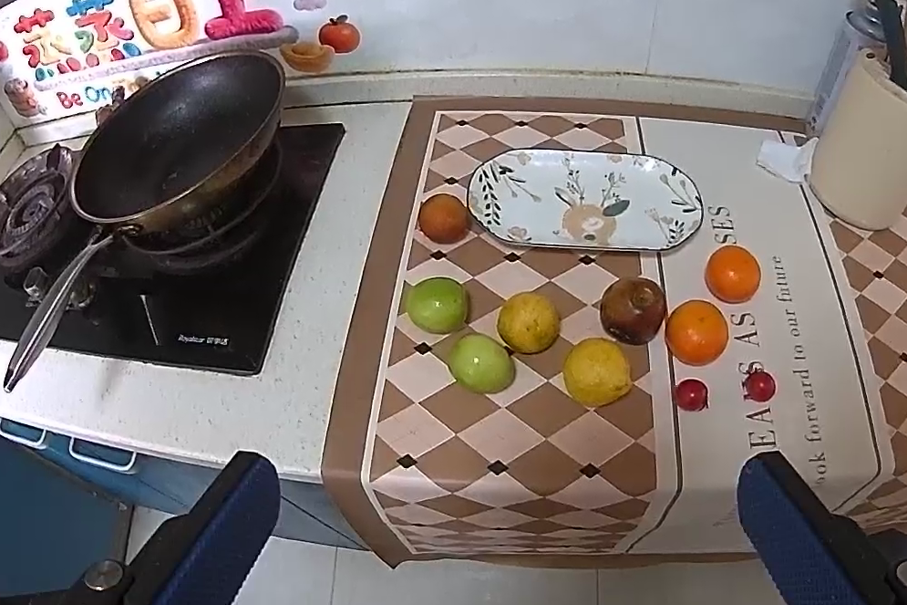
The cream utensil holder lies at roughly 54.4 centimeters from the camera.
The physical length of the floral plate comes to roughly 27.8 centimeters.
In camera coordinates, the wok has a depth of 66.1 centimeters.
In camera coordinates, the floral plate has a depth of 66.8 centimeters.
